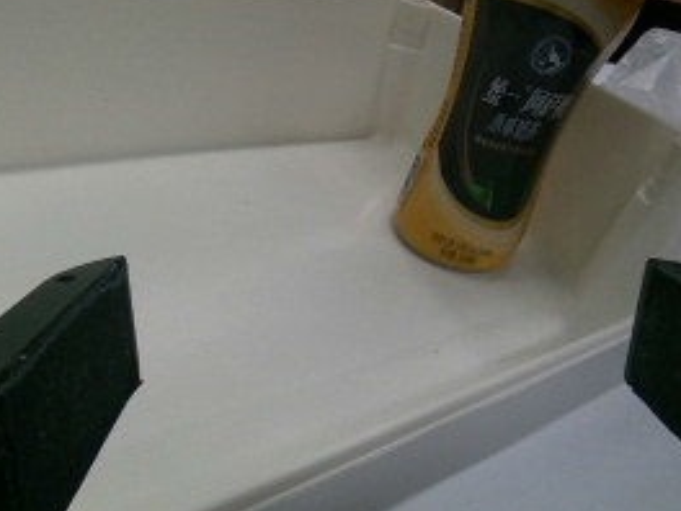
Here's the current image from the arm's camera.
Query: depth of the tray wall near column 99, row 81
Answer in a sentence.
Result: The camera's distance to the tray wall near column 99, row 81 comes out to 0.247 m.
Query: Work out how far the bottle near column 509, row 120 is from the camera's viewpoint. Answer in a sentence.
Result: The bottle near column 509, row 120 is at a depth of 0.218 m.
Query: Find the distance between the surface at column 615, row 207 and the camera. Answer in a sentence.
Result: From where the picture was taken, the surface at column 615, row 207 is about 0.241 m away.
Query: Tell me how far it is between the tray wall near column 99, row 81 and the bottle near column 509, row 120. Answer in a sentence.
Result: The tray wall near column 99, row 81 and the bottle near column 509, row 120 sit about 0.176 m from each other.
